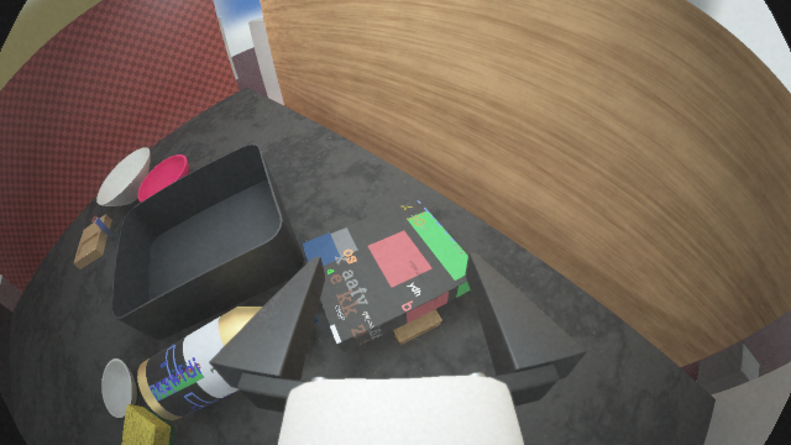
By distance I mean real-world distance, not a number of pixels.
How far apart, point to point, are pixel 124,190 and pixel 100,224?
8.4 cm

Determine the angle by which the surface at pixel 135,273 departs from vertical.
0 deg

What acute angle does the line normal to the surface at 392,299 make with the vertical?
9 deg

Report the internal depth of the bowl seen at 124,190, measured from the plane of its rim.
5.4 cm

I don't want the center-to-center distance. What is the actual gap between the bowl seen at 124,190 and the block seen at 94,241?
2.1 cm

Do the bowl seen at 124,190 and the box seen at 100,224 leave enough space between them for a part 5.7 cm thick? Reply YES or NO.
NO

